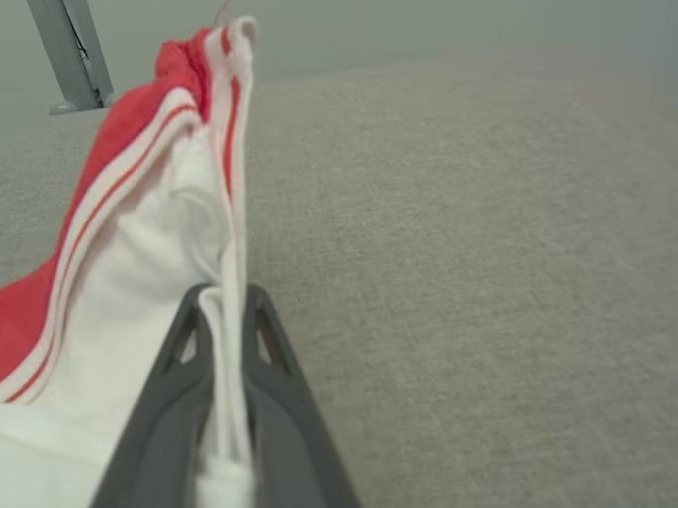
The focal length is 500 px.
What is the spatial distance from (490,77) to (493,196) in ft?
0.416

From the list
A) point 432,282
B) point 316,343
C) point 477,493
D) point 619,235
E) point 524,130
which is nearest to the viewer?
point 477,493

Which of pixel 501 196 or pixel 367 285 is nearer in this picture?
pixel 367 285

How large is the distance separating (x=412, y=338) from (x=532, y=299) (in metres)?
0.047

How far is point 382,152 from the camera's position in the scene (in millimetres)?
258

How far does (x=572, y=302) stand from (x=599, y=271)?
2.0cm

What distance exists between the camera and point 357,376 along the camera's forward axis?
0.530 ft

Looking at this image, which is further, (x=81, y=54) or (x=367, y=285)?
(x=81, y=54)

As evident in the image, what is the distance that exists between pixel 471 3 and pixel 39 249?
574 mm

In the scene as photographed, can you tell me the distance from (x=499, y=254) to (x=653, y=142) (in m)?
0.122

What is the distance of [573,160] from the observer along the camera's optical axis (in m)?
0.256

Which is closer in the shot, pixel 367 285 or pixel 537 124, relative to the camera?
pixel 367 285

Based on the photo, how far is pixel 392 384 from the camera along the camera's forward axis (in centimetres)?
16.1

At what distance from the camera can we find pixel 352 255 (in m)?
0.201

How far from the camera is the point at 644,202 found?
0.770ft

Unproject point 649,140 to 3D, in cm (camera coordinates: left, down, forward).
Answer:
(-14.8, -5.5, 27.3)

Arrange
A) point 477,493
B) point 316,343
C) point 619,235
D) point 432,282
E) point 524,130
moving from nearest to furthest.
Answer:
point 477,493
point 316,343
point 432,282
point 619,235
point 524,130

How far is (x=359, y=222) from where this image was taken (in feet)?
0.711

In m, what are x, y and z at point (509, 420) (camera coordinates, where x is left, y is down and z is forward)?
(-0.049, 0.049, 0.156)

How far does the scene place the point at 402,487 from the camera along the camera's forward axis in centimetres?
13.8

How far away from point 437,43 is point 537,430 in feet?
1.870

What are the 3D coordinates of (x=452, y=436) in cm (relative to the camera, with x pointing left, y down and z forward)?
(-3.2, 5.3, 15.0)

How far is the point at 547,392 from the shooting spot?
6.44 inches
